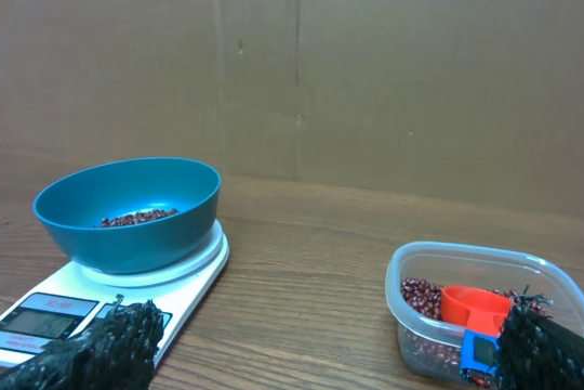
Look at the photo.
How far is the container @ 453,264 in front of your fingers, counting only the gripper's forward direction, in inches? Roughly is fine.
8

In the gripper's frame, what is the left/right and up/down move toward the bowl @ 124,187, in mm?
252 to the left, 96 down

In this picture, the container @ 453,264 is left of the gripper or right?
right

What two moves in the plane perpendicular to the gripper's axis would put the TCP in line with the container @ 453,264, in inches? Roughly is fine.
5 to the right, 5 down

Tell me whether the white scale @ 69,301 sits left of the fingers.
Yes

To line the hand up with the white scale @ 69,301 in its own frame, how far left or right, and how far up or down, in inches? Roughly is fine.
10 to the left, 6 down

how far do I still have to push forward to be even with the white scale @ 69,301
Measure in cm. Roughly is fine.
18

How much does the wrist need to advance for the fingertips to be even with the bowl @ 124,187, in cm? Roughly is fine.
31

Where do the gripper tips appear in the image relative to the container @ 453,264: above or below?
Below

